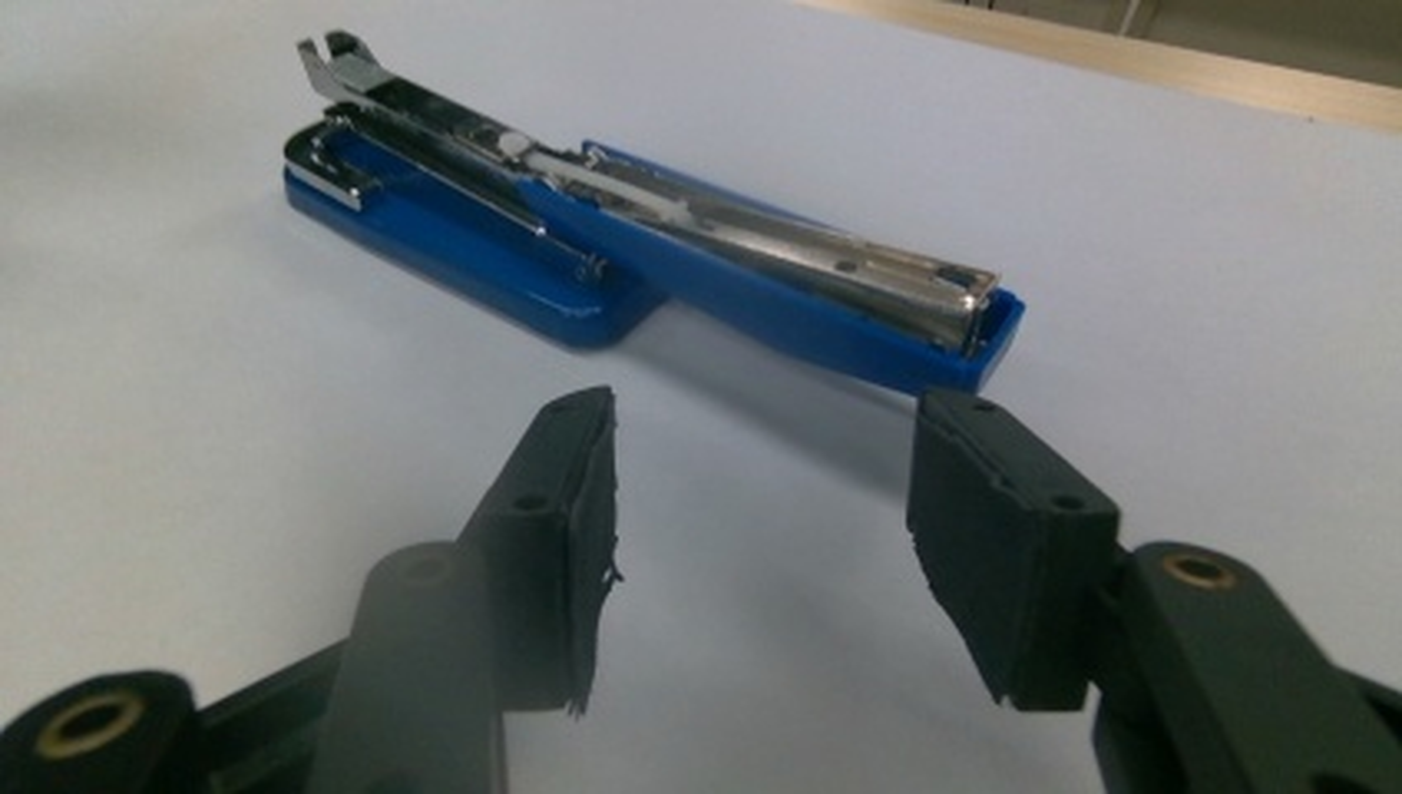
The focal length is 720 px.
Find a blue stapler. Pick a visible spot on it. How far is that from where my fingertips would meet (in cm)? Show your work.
Where the fingertips would meet: pixel (756, 437), depth ~ 11.2 cm
Blue stapler: pixel (567, 236), depth ~ 17.1 cm
Ahead = object depth - fingertip depth = 17.1 - 11.2 = 5.9 cm
Right of the fingertips ~ -4.0 cm
Down from the fingertips ~ -4.4 cm
Straight-line distance = sqrt(ahead**2 + right**2 + down**2) = sqrt(5.9**2 + (-4.0)**2 + (-4.4)**2) = 8.4 cm
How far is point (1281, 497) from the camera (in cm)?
14.3
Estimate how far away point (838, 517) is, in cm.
14.3
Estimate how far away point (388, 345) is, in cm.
17.8
